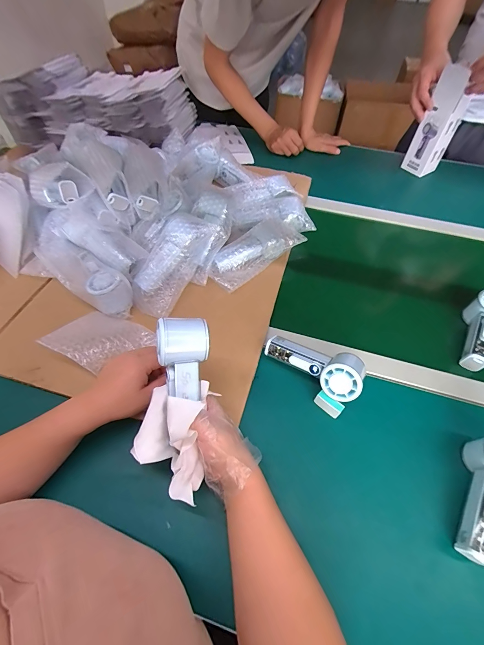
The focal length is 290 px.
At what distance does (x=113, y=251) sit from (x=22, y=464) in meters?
0.335

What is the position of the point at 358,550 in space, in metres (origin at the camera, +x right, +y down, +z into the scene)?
(0.144, 0.282, 0.365)

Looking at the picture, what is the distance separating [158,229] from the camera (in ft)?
1.841

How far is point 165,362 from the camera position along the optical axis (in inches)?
13.82

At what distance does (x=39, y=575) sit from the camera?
0.730 ft

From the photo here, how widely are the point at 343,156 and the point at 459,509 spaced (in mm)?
927

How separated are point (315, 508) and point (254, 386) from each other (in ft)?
0.601

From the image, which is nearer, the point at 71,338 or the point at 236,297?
the point at 71,338

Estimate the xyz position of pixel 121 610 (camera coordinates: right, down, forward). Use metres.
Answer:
(-0.087, 0.208, 0.212)

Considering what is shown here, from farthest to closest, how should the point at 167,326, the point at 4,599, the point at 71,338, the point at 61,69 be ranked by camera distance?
the point at 61,69 → the point at 71,338 → the point at 167,326 → the point at 4,599

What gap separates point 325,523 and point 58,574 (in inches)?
11.75

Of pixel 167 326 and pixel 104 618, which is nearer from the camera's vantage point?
pixel 104 618

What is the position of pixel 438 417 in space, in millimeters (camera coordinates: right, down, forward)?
(301, 145, 451)

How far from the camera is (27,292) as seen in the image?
55.1 centimetres

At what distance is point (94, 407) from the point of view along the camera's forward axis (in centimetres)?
37.7

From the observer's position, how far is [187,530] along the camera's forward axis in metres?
0.368

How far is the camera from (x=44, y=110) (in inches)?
27.32

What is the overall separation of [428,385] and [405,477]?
0.153 meters

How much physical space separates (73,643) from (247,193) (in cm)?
70.9

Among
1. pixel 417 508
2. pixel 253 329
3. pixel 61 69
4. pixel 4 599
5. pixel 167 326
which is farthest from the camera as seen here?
pixel 61 69

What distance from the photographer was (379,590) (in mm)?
341

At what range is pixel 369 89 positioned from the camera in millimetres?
1552

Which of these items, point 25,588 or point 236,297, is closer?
point 25,588
